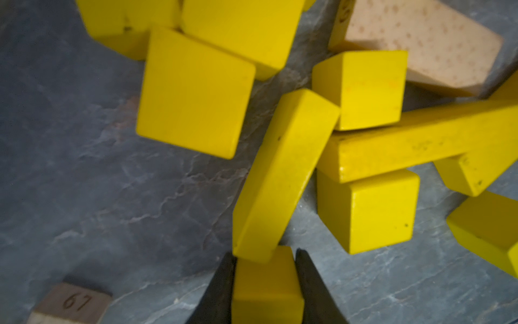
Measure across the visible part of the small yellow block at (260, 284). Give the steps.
True span ≈ 2.6 cm
Endpoints: (234, 284), (299, 284)
Apparent span = 299 − 234 = 65 px
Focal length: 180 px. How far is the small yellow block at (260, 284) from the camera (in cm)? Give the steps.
Distance from the camera = focal length × true span ÷ apparent span = 180 × 2.6 ÷ 65 = 7.2 cm
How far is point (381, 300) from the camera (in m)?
0.134
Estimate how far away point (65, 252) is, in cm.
8.7
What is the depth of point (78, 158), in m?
0.078
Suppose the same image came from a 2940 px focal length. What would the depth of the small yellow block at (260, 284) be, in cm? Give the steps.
Distance from the camera = focal length × true span ÷ apparent span = 2940 × 2.6 ÷ 65 = 117.6 cm
